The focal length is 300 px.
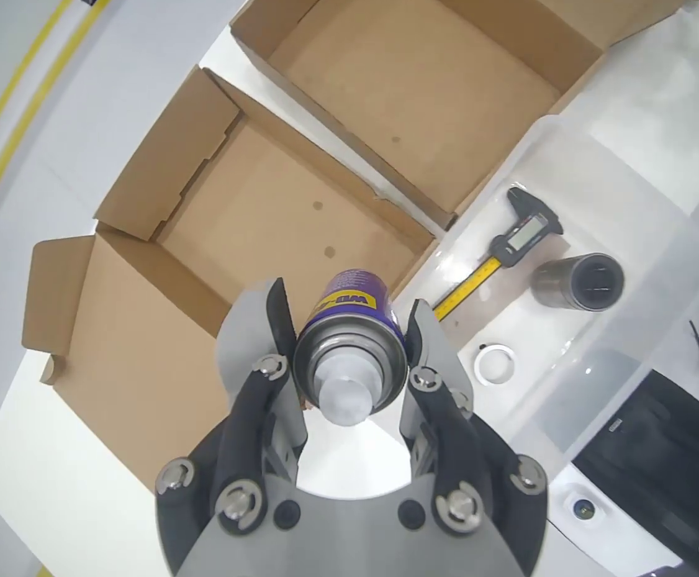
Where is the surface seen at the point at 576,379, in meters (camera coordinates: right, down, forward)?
(0.251, 0.100, 0.316)

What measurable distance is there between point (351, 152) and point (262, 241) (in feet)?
0.49

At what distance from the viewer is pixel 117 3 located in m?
1.36

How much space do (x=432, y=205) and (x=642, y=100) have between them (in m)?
0.29

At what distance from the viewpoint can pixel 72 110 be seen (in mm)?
1371

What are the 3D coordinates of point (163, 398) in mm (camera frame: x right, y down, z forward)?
(-225, 132, 345)

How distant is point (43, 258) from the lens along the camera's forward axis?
30.7 cm

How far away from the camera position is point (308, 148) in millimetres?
317

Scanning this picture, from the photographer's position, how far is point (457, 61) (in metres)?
0.34

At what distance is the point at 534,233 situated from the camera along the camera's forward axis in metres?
0.31

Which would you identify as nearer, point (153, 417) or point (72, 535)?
point (153, 417)

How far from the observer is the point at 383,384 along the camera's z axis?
0.356 ft

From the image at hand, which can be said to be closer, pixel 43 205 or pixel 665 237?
pixel 665 237

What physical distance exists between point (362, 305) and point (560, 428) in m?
0.28

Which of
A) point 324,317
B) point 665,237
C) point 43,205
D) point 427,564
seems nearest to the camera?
point 427,564

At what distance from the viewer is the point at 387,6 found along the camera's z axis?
13.99 inches

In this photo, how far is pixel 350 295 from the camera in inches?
5.00

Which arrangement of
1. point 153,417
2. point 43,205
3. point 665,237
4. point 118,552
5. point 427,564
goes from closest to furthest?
point 427,564
point 665,237
point 153,417
point 118,552
point 43,205

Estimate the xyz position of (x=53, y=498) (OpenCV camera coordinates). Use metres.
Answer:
(-0.469, 0.329, 0.408)

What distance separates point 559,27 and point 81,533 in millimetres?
898

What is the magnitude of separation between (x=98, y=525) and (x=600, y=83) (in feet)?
2.92

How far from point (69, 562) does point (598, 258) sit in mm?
836
